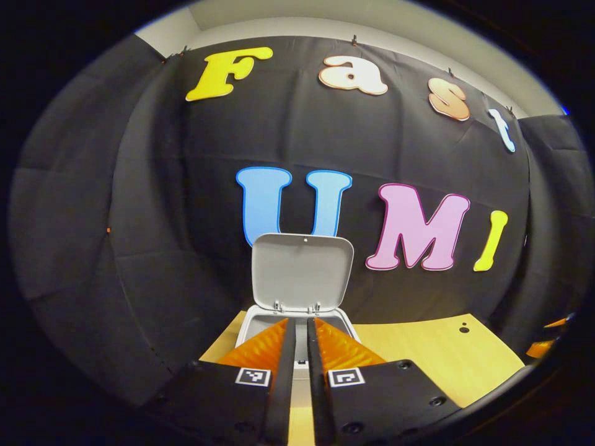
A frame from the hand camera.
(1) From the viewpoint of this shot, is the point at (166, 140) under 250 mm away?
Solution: Nope
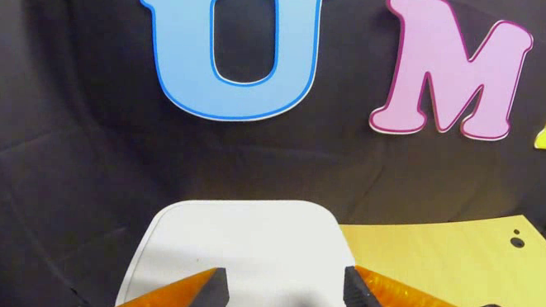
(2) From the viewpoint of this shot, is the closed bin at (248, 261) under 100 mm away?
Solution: Nope
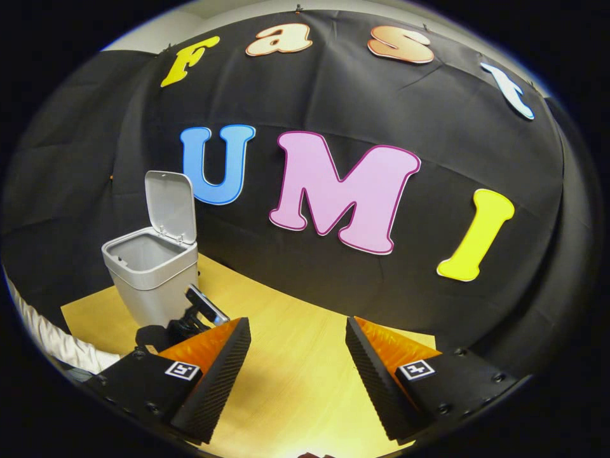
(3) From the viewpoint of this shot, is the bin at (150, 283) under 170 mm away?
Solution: Nope
